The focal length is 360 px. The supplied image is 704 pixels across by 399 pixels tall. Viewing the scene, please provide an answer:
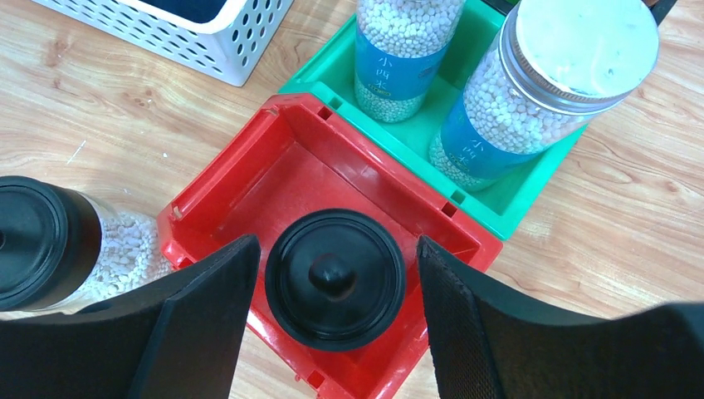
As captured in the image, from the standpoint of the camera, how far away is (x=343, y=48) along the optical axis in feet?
0.849

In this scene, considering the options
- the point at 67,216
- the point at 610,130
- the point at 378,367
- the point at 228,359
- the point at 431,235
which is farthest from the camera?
the point at 610,130

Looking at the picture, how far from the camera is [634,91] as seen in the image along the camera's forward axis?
30.3cm

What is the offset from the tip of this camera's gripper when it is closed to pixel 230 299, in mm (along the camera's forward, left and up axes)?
(-33, 33, -14)

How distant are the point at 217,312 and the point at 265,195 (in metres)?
0.175

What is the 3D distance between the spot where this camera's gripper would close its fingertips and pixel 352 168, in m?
0.100

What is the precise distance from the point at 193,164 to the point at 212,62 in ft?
0.259

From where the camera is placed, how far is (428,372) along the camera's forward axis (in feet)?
0.823

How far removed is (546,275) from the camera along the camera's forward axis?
266 mm

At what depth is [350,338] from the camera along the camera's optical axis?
0.130m

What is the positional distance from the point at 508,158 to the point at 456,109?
0.041m

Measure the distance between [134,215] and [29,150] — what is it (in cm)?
13.0

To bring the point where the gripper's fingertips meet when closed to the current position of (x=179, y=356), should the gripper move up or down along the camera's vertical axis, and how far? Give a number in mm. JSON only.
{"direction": "down", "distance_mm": 18}

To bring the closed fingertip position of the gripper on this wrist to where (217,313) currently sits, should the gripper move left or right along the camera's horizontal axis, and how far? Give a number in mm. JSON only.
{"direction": "left", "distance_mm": 33}

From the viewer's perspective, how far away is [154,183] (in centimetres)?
27.8

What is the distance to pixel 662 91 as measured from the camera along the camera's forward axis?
303mm

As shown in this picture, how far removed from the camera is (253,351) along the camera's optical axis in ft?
0.825

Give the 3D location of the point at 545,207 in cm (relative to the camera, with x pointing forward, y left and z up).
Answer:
(27.8, -15.4, -0.8)

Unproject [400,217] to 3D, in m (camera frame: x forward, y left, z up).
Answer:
(0.252, -0.037, -0.014)

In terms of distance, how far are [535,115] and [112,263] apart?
22.7cm

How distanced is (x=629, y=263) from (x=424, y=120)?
0.190 m

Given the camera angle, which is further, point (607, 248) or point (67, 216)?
point (607, 248)

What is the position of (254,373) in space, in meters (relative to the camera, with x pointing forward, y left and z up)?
(0.248, 0.066, -0.123)

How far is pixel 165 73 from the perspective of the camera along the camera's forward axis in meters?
0.301

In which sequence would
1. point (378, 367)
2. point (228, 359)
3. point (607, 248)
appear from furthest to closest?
point (607, 248), point (378, 367), point (228, 359)

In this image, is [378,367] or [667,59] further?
[667,59]

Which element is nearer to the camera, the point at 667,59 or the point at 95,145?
the point at 95,145
